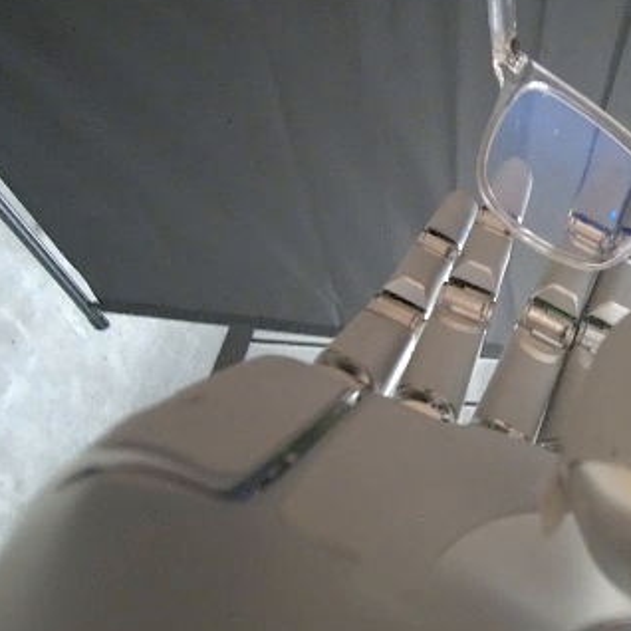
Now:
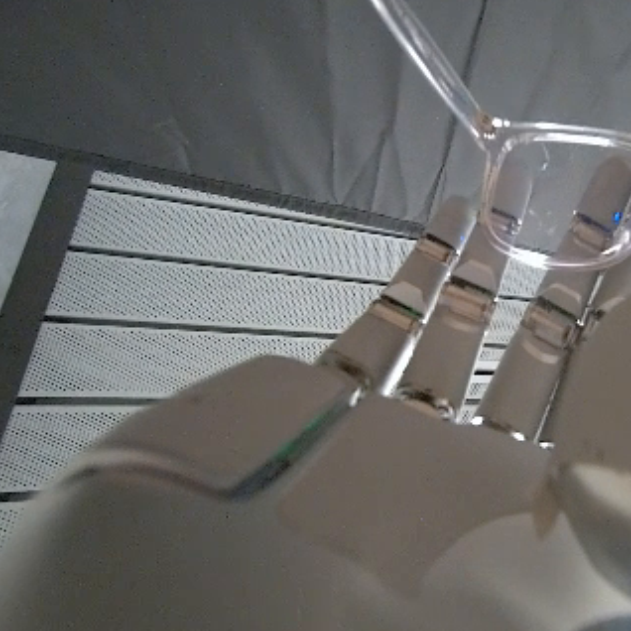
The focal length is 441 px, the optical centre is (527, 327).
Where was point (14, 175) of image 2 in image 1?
[202, 340]
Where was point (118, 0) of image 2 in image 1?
[302, 203]
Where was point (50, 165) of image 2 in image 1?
[225, 330]
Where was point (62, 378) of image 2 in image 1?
hidden
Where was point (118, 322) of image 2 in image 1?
hidden
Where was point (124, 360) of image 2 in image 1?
hidden
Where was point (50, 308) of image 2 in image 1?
hidden
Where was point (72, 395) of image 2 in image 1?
hidden
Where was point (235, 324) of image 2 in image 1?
hidden
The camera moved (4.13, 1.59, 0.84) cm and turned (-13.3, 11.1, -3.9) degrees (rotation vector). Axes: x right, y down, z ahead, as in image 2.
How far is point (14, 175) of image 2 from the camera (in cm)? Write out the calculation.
In image 1: (202, 340)
Lens distortion: small, but non-square pixels can throw off triangulation
Estimated depth: about 108.3 cm
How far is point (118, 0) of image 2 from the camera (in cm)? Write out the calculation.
In image 1: (302, 203)
Lens distortion: small, but non-square pixels can throw off triangulation
Estimated depth: about 47.6 cm
